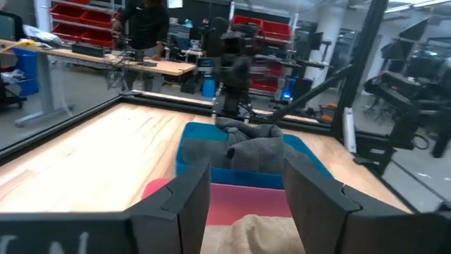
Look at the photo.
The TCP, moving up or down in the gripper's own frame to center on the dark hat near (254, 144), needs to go 9.0 cm down.
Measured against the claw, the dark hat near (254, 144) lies right.
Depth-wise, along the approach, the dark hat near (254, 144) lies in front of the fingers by 23.2 cm.
